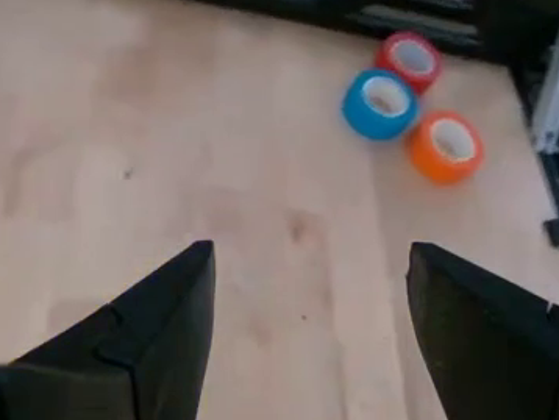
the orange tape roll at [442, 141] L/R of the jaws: right
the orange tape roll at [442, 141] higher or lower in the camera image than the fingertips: higher
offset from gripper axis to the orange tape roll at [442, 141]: right: 0.148 m, down: 0.074 m
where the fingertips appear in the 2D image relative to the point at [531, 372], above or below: above
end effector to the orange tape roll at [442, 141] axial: 0.332 m
